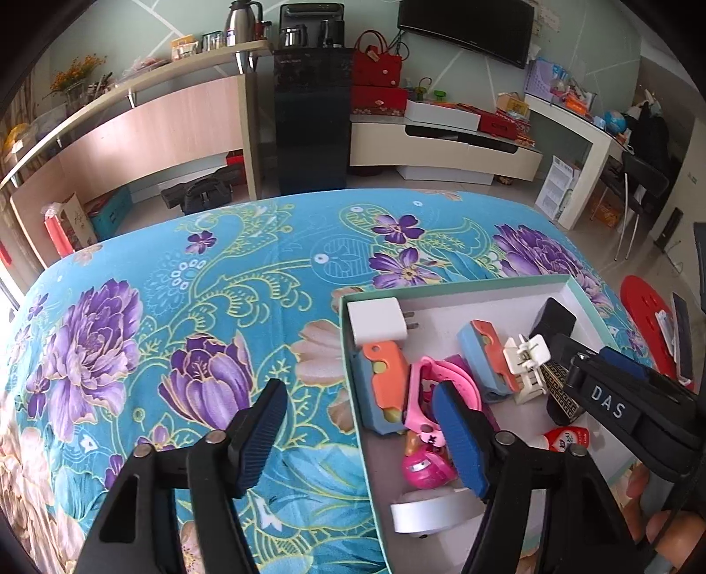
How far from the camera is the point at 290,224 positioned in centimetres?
31.1

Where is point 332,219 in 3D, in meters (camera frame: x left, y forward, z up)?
(0.033, 0.323, 0.115)

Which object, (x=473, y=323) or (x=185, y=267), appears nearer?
(x=473, y=323)

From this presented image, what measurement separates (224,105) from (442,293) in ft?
4.238

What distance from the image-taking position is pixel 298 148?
3.290 feet

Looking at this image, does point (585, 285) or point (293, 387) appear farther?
point (585, 285)

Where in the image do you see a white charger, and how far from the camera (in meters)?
(380, 320), 0.210 meters

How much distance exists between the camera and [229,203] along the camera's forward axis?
41.51 inches

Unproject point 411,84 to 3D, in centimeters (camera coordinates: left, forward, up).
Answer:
(-29.6, 110.4, 127.2)

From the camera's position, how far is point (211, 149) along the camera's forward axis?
1003mm

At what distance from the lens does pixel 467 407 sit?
0.300 ft

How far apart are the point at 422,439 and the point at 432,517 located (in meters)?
0.048

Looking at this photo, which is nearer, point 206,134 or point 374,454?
point 374,454

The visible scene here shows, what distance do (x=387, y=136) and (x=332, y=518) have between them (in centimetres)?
133.7

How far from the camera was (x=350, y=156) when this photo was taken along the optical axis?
112.3 cm

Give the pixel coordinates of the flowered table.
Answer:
[185,283]

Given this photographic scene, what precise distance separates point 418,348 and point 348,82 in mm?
1119

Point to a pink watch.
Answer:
[435,389]

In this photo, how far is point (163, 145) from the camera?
87.3cm

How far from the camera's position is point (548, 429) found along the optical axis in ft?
0.573
